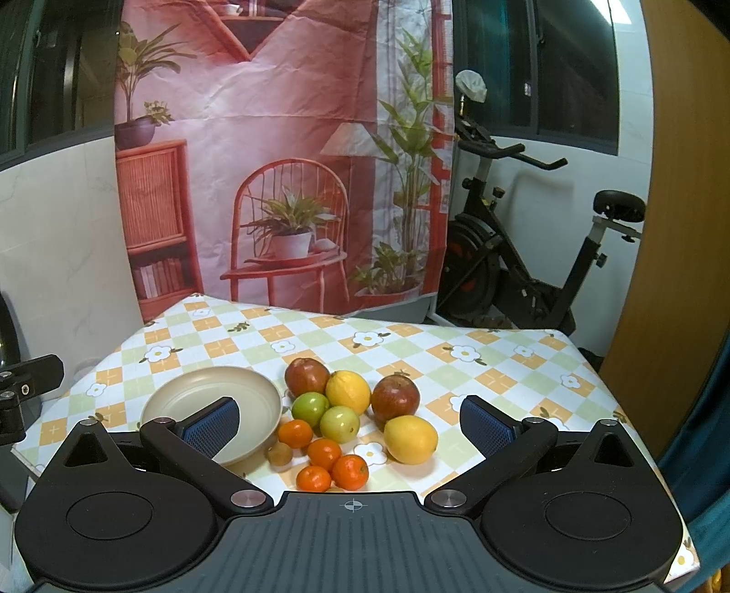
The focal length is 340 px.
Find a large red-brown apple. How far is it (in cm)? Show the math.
Pixel: (396, 396)
Opposite edges: (371, 403), (418, 390)
Span in the image = sqrt((418 - 371)^2 + (403 - 390)^2) = 49 px
Physical span ≈ 6.2 cm
Depth = focal length * physical span / span in the image = 340 * 6.2 / 49 = 43.0 cm
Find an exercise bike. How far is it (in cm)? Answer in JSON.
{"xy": [485, 273], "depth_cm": 141.5}
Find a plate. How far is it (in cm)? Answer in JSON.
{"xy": [194, 390], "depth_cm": 46.3}
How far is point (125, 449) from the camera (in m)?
0.072
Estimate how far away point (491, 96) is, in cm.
152.3
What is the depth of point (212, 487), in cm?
5.9
